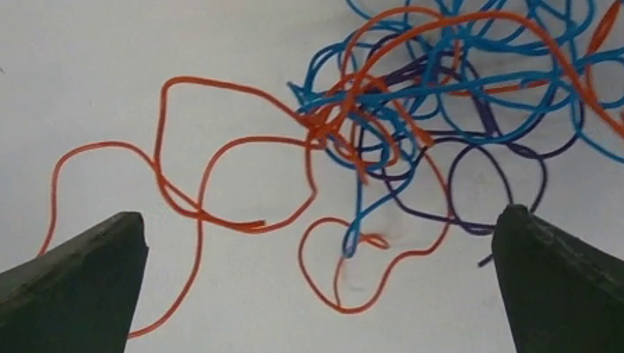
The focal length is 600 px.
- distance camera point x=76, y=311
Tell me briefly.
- Roughly 10.8 centimeters from the viewpoint.
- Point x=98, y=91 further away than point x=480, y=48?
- yep
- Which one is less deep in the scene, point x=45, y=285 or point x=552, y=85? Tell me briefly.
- Point x=45, y=285.
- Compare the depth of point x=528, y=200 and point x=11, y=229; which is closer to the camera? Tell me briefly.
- Point x=528, y=200.
